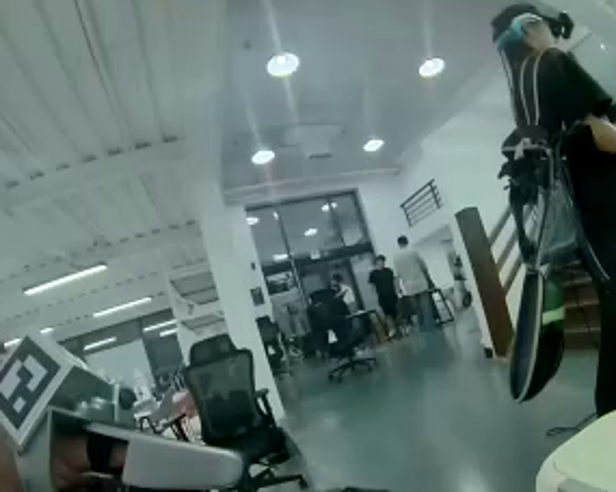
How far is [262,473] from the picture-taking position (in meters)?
1.856

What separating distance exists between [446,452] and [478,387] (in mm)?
878

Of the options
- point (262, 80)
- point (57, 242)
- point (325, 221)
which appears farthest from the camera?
point (325, 221)

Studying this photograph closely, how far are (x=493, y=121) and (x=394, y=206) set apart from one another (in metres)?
4.182

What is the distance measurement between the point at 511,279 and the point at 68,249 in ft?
16.708

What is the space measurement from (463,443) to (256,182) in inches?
268.82

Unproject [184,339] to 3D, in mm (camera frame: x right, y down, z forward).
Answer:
(-1225, 879, 3020)

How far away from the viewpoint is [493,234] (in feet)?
8.925

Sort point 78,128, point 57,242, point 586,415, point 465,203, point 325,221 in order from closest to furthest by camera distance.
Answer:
point 586,415, point 78,128, point 465,203, point 57,242, point 325,221

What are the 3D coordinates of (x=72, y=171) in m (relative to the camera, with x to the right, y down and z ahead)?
(-2.059, -0.733, 2.639)

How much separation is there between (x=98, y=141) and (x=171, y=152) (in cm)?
63.2

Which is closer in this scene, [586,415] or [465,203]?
[586,415]

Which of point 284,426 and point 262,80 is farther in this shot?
point 262,80

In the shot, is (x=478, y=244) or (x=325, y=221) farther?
(x=325, y=221)

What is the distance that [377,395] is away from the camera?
2.549 m

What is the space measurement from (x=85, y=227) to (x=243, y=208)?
12.850 feet

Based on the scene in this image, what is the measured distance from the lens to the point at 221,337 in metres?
2.234

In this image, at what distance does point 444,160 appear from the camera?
2.858m

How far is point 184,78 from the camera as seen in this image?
227.8 cm

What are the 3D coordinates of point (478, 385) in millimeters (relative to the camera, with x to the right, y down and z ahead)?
(1209, 948, 1949)

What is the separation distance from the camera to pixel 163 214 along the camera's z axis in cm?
408.0

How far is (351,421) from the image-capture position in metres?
2.112

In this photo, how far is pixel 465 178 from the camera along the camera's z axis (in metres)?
2.862
